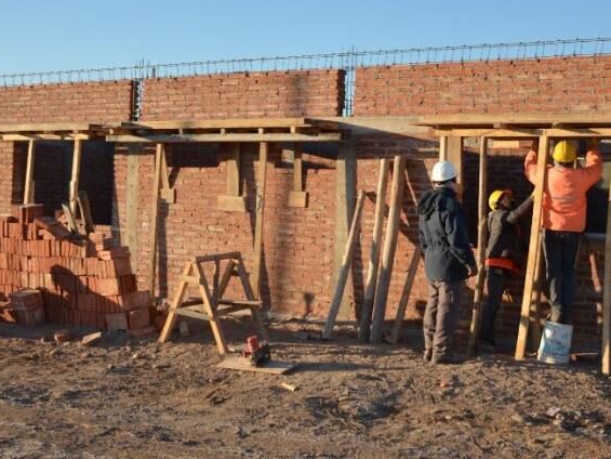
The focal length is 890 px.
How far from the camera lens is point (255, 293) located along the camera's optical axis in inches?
414

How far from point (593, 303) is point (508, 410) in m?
2.42

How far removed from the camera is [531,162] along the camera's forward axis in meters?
8.78

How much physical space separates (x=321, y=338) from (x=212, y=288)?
2010 millimetres

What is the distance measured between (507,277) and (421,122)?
1.84m

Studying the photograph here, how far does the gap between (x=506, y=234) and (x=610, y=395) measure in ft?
6.81

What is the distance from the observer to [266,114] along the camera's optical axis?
35.5 ft

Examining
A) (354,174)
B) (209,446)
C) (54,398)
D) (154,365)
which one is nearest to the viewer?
(209,446)

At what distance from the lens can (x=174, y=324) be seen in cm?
1039

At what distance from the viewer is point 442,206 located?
27.4ft

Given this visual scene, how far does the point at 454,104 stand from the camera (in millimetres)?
9553

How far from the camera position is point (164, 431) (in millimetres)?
6400

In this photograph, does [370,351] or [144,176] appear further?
[144,176]

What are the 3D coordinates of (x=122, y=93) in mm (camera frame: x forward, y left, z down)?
(11985, 2490, -1850)

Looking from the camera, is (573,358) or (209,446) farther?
(573,358)

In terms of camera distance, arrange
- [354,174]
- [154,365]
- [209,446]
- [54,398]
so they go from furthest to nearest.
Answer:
1. [354,174]
2. [154,365]
3. [54,398]
4. [209,446]

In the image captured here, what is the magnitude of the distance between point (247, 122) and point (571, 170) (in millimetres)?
3774

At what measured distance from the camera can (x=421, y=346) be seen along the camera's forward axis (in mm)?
9402

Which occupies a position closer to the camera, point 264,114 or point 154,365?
point 154,365

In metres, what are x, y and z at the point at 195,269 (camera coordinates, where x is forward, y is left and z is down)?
(9.09, 1.12, 0.40)

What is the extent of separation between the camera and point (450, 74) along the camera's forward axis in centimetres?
958

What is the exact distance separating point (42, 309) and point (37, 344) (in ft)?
3.19

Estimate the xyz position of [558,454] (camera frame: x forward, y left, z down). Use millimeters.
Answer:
(6124, -1706, 1506)
